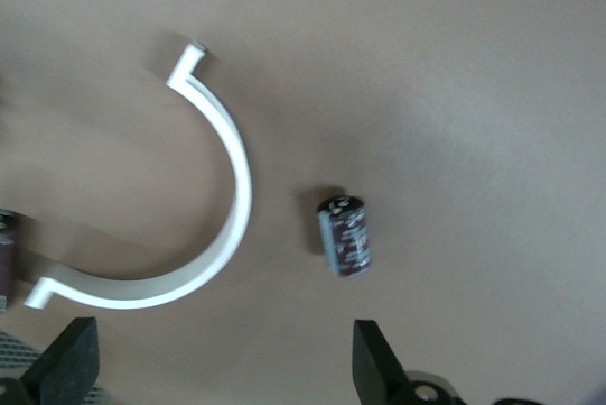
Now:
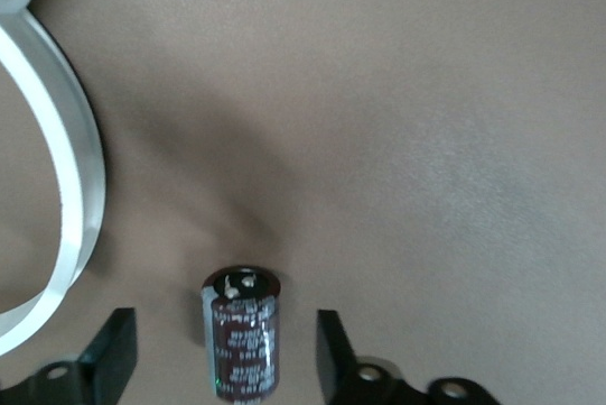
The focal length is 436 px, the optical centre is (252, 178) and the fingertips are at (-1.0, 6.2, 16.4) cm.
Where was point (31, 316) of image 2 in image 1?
[222, 256]
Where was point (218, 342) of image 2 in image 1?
[336, 240]
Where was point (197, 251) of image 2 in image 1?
[306, 194]
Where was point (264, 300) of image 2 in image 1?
[357, 209]
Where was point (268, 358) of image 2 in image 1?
[366, 243]
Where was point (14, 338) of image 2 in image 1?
[212, 271]
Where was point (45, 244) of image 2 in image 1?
[214, 210]
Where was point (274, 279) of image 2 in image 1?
[357, 199]
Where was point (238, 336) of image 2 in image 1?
[346, 233]
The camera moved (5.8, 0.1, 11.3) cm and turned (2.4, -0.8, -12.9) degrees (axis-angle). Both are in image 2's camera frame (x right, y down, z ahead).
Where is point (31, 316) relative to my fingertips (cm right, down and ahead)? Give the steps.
Same point in image 1: (222, 256)
Lens distortion: small
Corrected for the turn = (222, 256) rotated by (-2.4, 0.8, 12.9) degrees = (209, 267)
Parallax in x = 209 − 31 = 178 px
Pixels from centre = 209 − 252 = -43 px
Depth = (focal length × move right − pixels from centre × move ahead) ÷ parallax = (436 × 5.8 − (-43) × 11.3) ÷ 178 = (2528.8 − (-485.9)) ÷ 178 = 3014.7 ÷ 178 = 16.9 cm
Right of the camera = (x − centre x) × depth ÷ focal length = (31 − 252) × 16.9 ÷ 436 = -8.6 cm
Down from the camera = (y − centre y) × depth ÷ focal length = (316 − 178) × 16.9 ÷ 436 = 5.3 cm
From the fingertips = (right, down, depth) − fingertips = (-8.6, 5.3, 16.9) − (-1.0, 6.2, 16.4) = (-7.6, -0.9, 0.5) cm
If I closed now, would that point be between the fingertips? no
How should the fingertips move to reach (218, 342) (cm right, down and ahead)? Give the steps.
Same point in image 1: (336, 240)
Lens distortion: small
Corrected for the turn = (336, 240) rotated by (-2.4, 0.8, 12.9) degrees = (325, 277)
Parallax in x = 325 − 218 = 107 px
Pixels from centre = 325 − 252 = 73 px
Depth = (focal length × move right − pixels from centre × move ahead) ÷ parallax = (436 × 5.8 − 73 × 11.3) ÷ 107 = (2528.8 − 824.9) ÷ 107 = 1703.9 ÷ 107 = 15.9 cm
Right of the camera = (x − centre x) × depth ÷ focal length = (218 − 252) × 15.9 ÷ 436 = -1.2 cm
Down from the camera = (y − centre y) × depth ÷ focal length = (342 − 178) × 15.9 ÷ 436 = 6.0 cm
From the fingertips = (right, down, depth) − fingertips = (-1.2, 6.0, 15.9) − (-1.0, 6.2, 16.4) = (-0.2, -0.2, -0.5) cm
If I closed now, would that point be between the fingertips? yes
